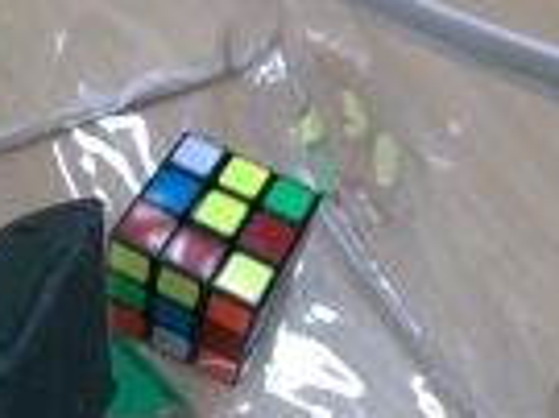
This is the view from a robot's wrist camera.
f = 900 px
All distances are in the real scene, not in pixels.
distance the spot at [233, 18] and the spot at [349, 35]
Reply in plain English.
roughly 2.3 inches

distance the spot at [14, 188] and the spot at [503, 329]
Reply in plain English.
roughly 8.2 inches

distance the spot at [424, 146] and the spot at [544, 262]
Reply in plain English.
roughly 3.0 inches

How far away does the spot at [544, 262] sit from the point where this was shot? Reply in plain English.
Close to 15.5 inches.

Need depth of the spot at [503, 329] from the camera. Reply in plain English.
The depth is 14.5 inches.

Verify: the spot at [366, 76] has smaller depth from the camera than the spot at [14, 188].
no

